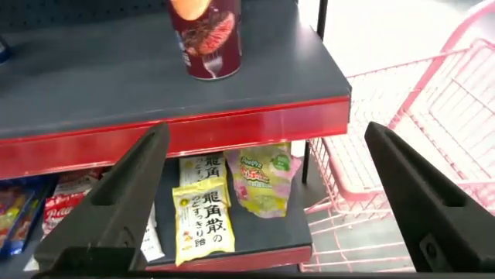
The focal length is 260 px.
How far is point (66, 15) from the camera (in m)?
0.452
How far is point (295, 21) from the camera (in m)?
0.364
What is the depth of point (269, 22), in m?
0.371
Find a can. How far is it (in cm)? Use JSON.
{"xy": [205, 18], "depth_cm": 23.7}
